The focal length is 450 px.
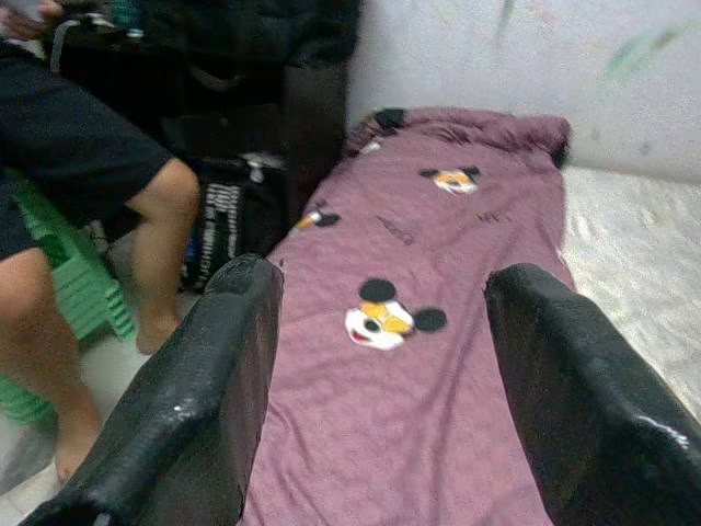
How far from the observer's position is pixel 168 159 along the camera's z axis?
2.917ft

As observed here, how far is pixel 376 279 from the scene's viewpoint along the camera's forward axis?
27.38 inches

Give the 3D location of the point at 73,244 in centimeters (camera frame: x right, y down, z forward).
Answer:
(-59.8, -3.2, 96.4)

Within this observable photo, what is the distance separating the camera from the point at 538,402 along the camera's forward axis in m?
0.076

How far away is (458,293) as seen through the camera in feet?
2.199

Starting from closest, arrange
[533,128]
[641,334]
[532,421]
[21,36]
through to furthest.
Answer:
1. [532,421]
2. [641,334]
3. [21,36]
4. [533,128]

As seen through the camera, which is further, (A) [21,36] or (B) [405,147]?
(B) [405,147]

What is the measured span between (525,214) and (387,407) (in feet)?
1.793

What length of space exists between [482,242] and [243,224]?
0.652m

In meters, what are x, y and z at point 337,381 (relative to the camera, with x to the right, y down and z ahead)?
(-0.016, 0.144, 0.527)

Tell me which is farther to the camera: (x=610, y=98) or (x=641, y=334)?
(x=610, y=98)

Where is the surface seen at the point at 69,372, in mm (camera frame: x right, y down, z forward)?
(-516, 205, 820)

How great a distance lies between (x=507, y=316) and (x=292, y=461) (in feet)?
1.341

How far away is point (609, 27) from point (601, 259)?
1.943 ft

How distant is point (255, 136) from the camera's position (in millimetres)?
1070

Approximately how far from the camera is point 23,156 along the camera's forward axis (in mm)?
779

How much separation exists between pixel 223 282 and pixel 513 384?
0.060 m

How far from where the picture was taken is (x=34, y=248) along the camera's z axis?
0.652 m

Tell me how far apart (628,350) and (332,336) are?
1.768ft

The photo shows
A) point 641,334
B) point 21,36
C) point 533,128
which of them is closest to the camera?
point 641,334

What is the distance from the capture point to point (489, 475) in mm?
425

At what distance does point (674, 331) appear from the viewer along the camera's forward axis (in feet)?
2.156
